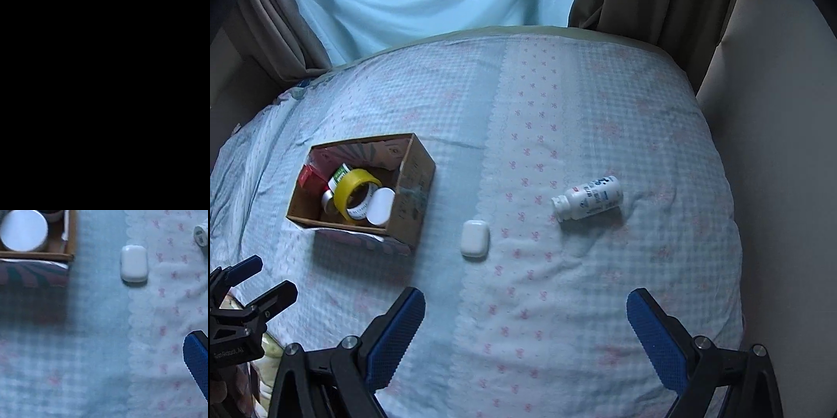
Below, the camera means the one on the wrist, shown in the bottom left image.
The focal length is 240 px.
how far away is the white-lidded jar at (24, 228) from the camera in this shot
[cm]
Its depth is about 29.6 cm.

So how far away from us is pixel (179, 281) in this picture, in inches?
14.9 in, roughly.

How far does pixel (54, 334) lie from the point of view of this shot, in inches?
13.1 in, roughly.

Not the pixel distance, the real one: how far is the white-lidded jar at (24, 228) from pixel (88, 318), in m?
I'd say 0.154 m.

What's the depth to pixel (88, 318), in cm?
I'd estimate 34.5 cm.

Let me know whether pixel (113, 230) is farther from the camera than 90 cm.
No.

